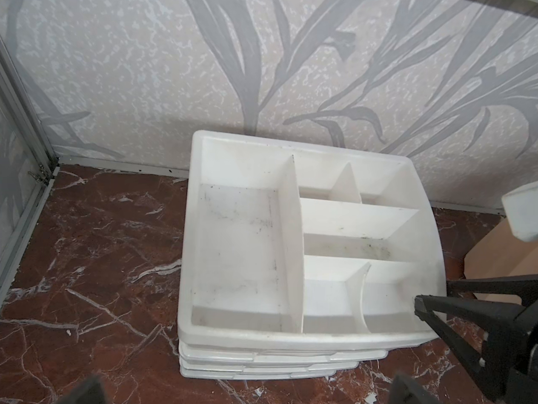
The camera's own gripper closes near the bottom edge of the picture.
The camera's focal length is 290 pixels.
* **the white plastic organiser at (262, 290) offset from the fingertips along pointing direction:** 6 in
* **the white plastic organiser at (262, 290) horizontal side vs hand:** right
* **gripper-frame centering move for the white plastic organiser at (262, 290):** 1 in to the right and 3 in down
